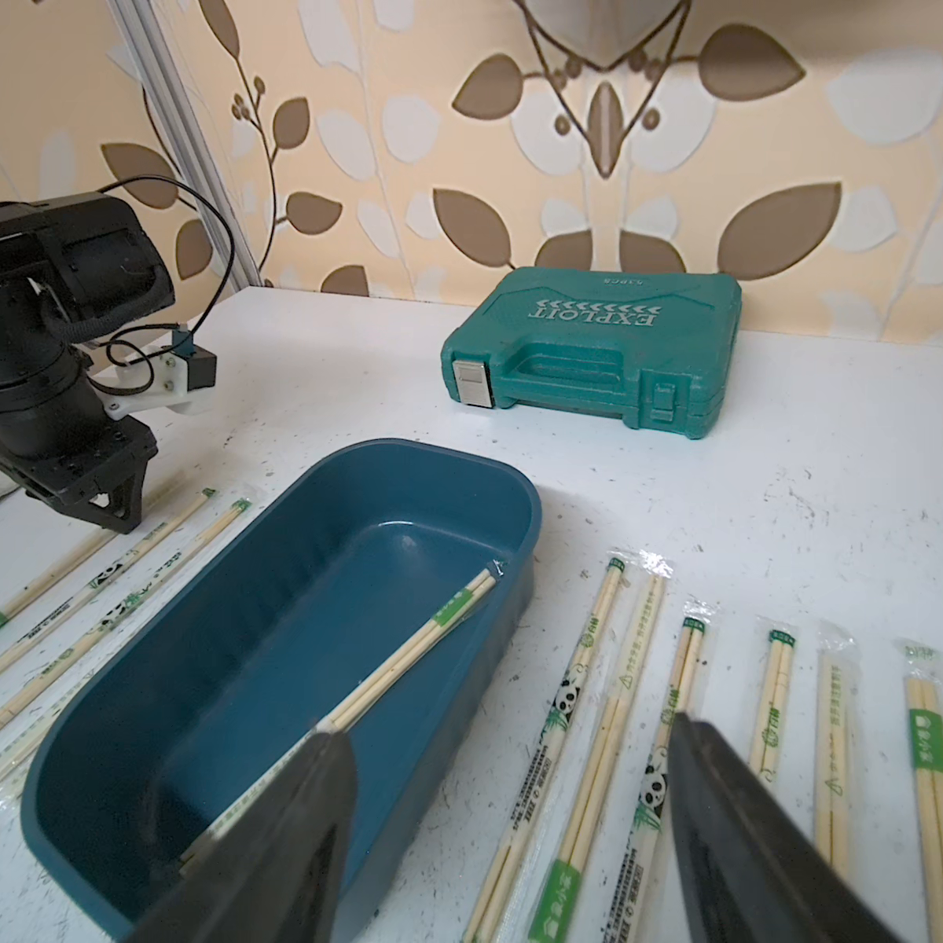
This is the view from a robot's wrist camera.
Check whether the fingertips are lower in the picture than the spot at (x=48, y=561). Yes.
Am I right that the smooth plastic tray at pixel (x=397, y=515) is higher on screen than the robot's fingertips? Yes.
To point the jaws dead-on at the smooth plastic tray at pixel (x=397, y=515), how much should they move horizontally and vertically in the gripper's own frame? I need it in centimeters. 7.8 centimeters left, 11.6 centimeters down.
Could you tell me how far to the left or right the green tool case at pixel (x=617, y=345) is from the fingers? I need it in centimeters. 9.4 centimeters right.
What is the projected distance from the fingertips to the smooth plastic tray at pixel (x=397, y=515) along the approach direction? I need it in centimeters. 26.5 centimeters.
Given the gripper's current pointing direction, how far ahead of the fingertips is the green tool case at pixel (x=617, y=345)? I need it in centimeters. 37.2 centimeters.
